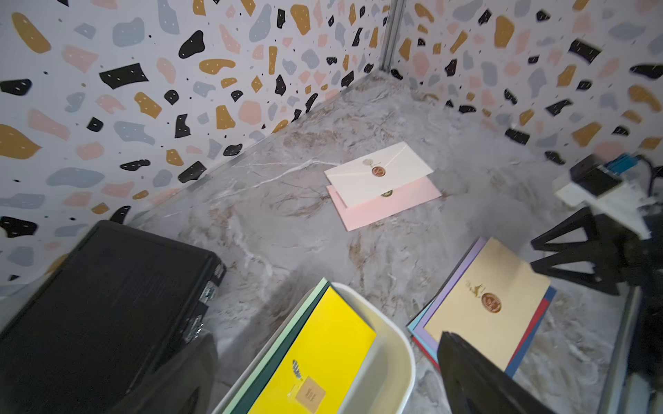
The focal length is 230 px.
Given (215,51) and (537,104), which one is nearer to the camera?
(215,51)

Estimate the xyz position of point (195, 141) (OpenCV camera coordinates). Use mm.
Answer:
(-263, -138, 465)

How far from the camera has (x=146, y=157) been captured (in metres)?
0.414

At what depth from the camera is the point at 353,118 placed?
610 mm

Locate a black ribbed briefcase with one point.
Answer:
(90, 305)

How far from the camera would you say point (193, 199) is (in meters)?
0.464

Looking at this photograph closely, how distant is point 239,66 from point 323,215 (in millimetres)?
312

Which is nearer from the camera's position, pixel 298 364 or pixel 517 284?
pixel 298 364

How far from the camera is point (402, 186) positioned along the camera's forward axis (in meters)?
0.498

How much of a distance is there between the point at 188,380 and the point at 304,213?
38.5 centimetres

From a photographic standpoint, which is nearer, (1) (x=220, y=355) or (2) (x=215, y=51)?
(1) (x=220, y=355)

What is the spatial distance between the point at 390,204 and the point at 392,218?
30 mm

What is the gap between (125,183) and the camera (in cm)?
41.0

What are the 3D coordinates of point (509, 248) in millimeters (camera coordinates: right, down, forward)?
(341, 57, 435)

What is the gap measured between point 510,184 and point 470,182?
0.091m

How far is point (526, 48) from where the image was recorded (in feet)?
1.741

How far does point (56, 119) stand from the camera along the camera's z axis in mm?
307

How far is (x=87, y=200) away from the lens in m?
0.383
